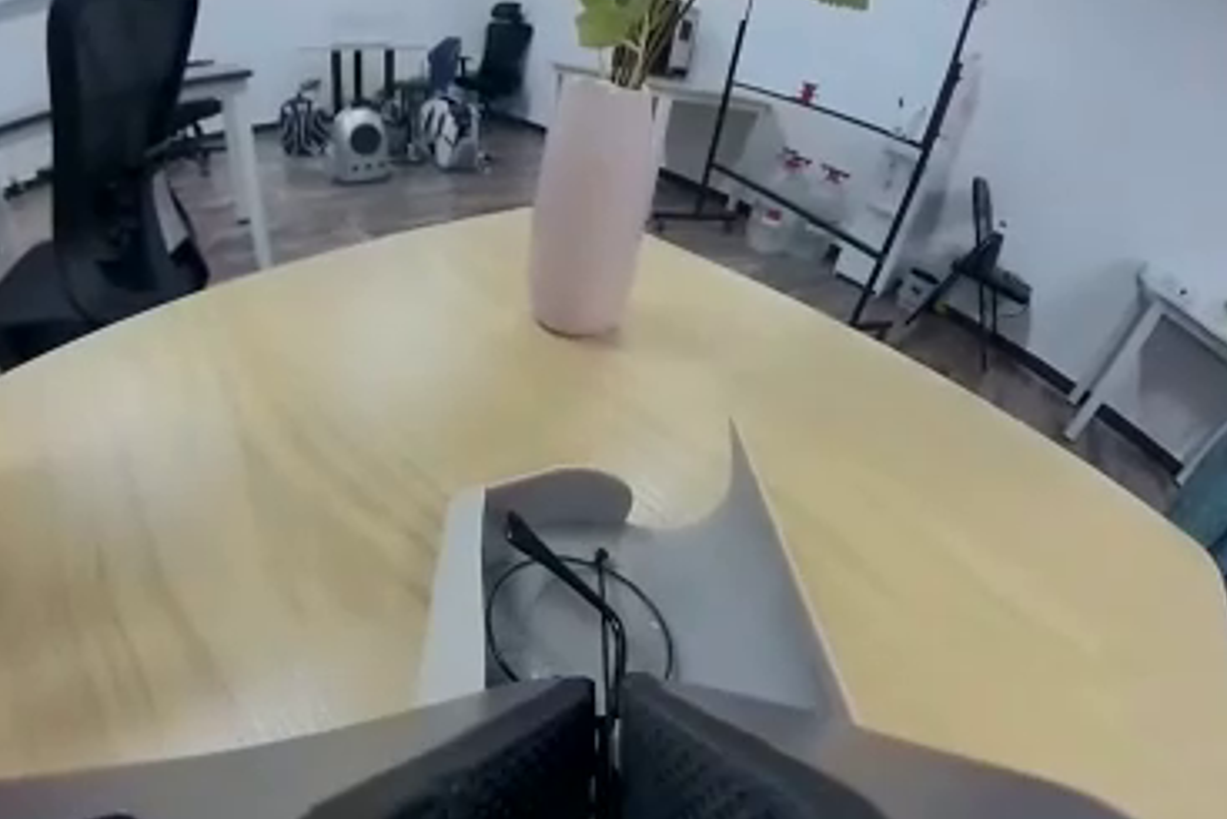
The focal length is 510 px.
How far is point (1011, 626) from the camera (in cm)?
16.5
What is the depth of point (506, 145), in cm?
382.7
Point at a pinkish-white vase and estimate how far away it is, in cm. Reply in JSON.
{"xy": [606, 138], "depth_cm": 21.2}
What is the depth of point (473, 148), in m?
3.05
